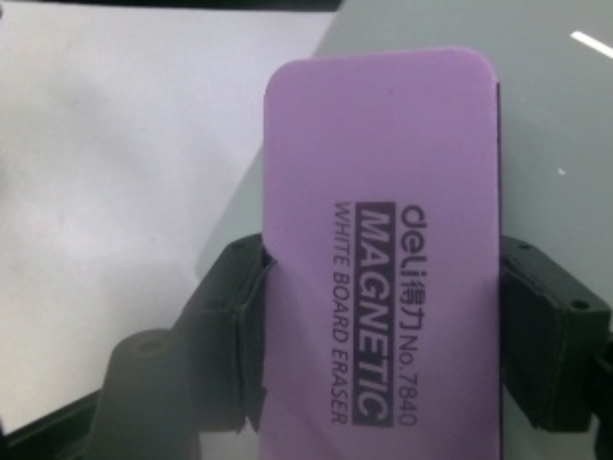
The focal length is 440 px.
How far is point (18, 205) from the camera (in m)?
0.206
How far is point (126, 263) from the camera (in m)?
0.198
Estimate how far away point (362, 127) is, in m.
0.081
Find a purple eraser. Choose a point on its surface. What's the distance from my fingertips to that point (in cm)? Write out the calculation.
Where the fingertips would meet: pixel (371, 265), depth ≈ 11.2 cm
Purple eraser: pixel (382, 121), depth ≈ 8.1 cm
Forward = object depth − fingertip depth = 8.1 − 11.2 = -3.1 cm
Right of the fingertips ≈ 0.0 cm
Down from the fingertips ≈ -2.9 cm
Straight-line distance = √(forward² + right² + down²) = √((-3.1)² + 0.0² + (-2.9)²) = 4.2 cm
